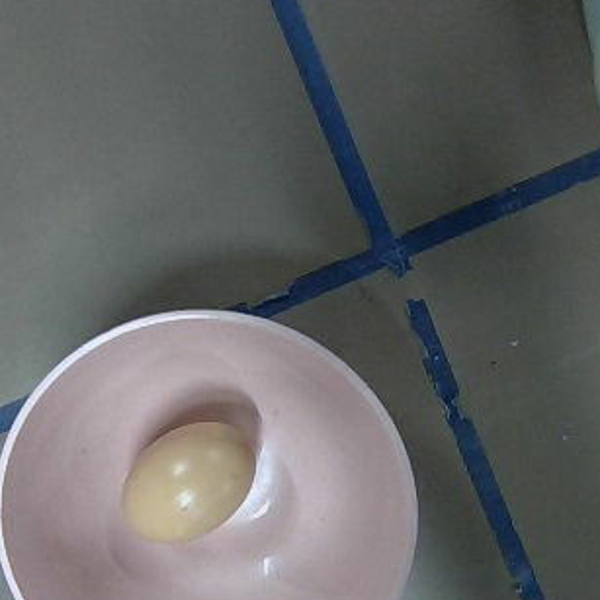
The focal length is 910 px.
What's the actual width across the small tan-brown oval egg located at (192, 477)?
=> about 5.6 centimetres
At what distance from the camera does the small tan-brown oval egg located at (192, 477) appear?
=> about 35.3 centimetres
